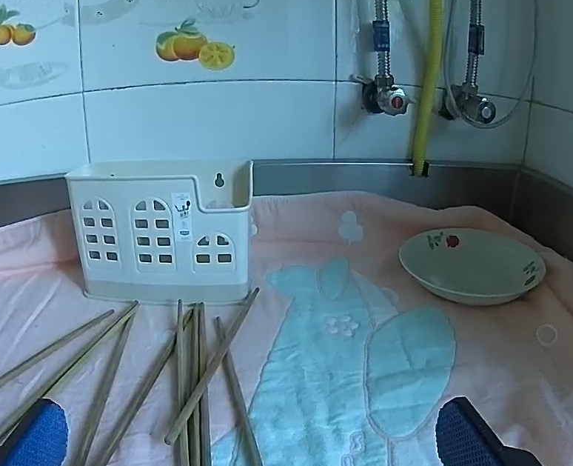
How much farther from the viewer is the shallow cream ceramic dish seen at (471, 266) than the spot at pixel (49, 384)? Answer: The shallow cream ceramic dish seen at (471, 266) sits 8.3 in further back.
